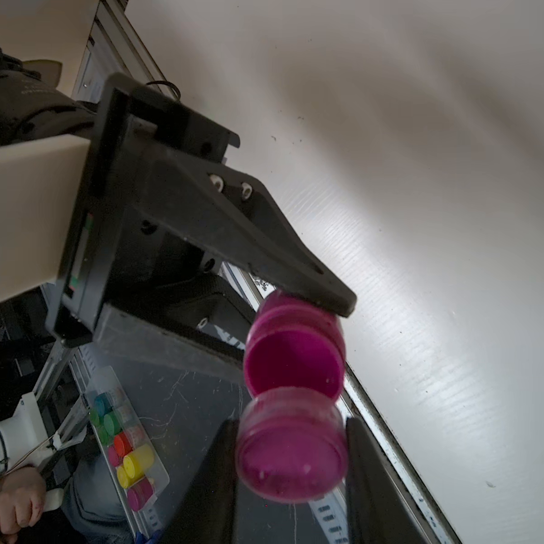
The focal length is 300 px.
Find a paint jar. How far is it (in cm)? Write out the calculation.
Position in the image: (289, 452)
Opposite edges: (236, 445), (346, 445)
Span in the image = 346 - 236 = 110 px
True span: about 3.0 cm
Distance from the camera = focal length * true span / span in the image = 300 * 3.0 / 110 = 8.2 cm
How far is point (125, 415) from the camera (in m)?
0.500
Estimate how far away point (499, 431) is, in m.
0.225
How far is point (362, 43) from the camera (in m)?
0.249
